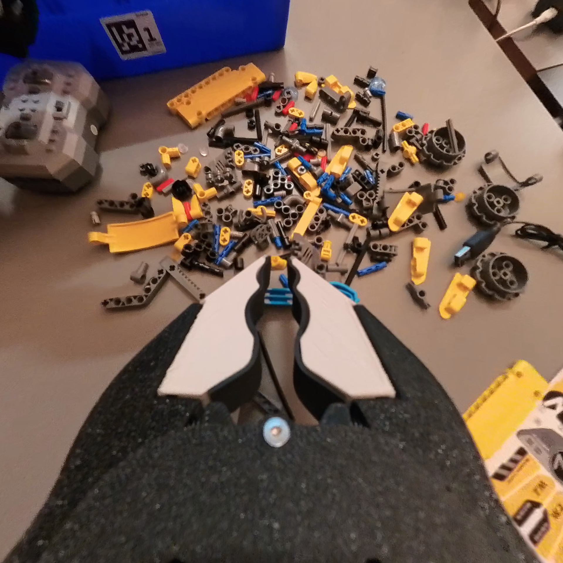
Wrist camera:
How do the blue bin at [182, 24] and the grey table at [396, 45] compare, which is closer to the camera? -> The blue bin
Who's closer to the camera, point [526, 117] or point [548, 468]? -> Point [548, 468]
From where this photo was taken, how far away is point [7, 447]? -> ~0.152 m
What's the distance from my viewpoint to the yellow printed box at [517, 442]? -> ~0.165 m
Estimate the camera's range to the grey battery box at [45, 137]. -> ~0.169 m
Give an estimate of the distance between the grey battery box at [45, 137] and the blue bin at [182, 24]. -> ~0.147 m
